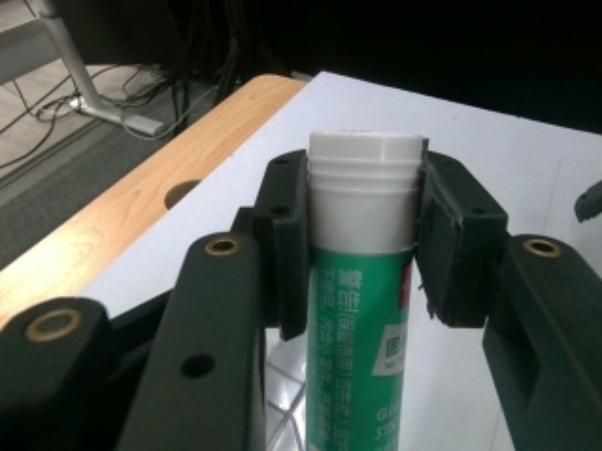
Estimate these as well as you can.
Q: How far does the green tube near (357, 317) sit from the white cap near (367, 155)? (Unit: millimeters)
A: 38 mm
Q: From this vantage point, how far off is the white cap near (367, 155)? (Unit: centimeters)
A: 9 cm
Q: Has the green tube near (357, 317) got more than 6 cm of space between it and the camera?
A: yes
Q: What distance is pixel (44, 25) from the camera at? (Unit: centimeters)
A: 140 cm
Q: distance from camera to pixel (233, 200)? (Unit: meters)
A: 0.38 m
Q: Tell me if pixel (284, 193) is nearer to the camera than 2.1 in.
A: no
